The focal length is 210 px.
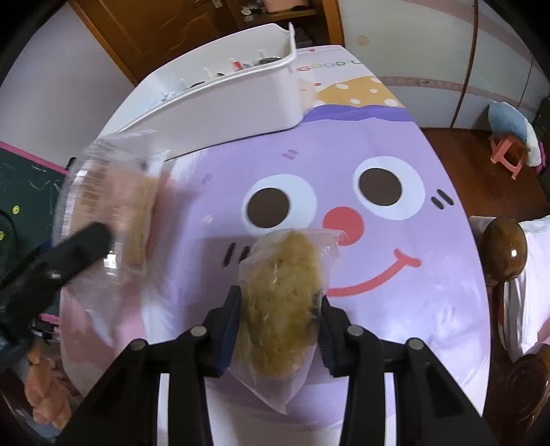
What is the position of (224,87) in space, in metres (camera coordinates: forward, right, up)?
(0.152, -0.046, 0.135)

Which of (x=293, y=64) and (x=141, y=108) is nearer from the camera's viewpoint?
(x=293, y=64)

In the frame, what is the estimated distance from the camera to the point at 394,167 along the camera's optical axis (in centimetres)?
16.6

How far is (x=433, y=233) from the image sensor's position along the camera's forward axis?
0.449 ft

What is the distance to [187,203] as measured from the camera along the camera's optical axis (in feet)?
0.71

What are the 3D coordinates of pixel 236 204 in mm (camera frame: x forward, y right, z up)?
(196, -37, 30)

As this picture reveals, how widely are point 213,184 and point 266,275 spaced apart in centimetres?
14.6

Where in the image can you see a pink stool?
(508,150)

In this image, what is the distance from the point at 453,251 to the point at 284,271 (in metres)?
0.14

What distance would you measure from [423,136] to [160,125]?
294 mm

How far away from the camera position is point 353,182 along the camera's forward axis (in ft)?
0.56

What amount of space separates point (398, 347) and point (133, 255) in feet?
0.77

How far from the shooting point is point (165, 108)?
16.6cm

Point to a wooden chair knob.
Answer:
[503,247]

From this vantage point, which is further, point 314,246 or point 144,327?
point 144,327

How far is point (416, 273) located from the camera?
0.431ft

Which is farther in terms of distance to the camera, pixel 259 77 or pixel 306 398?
pixel 259 77

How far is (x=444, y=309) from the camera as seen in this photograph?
0.11 m

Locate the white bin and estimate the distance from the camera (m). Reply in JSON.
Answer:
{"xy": [240, 102], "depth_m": 0.172}

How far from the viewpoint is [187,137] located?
214 millimetres
